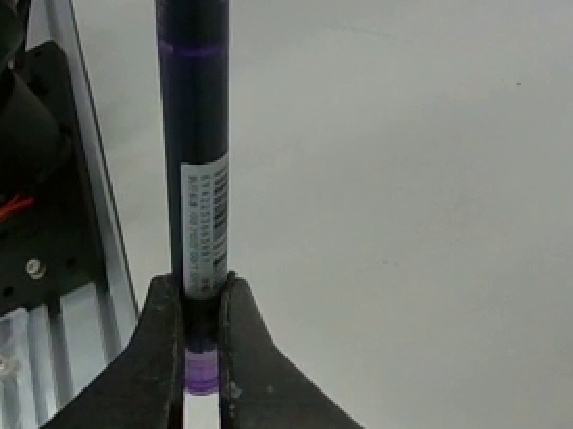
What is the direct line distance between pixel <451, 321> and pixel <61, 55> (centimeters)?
32.4 cm
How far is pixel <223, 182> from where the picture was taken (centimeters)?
12.3 cm
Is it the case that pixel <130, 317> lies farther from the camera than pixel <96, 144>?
no
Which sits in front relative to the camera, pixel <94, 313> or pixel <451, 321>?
pixel <451, 321>
